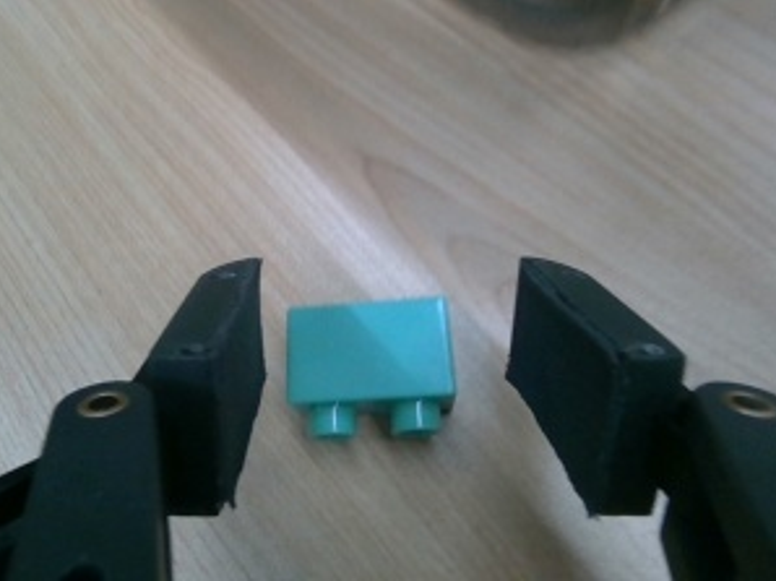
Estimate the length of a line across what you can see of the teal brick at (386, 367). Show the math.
True span ≈ 3.1 cm
Edges: (287, 367), (454, 367)
Span in the image = 454 − 287 = 167 px
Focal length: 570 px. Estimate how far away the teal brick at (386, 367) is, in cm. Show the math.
Depth = focal length × true span ÷ span in the image = 570 × 3.1 ÷ 167 = 10.6 cm
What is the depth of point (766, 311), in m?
0.115
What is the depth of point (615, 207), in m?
0.129
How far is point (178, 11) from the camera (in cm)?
17.8
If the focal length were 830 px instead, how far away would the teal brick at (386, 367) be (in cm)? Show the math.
Depth = focal length × true span ÷ span in the image = 830 × 3.1 ÷ 167 = 15.4 cm
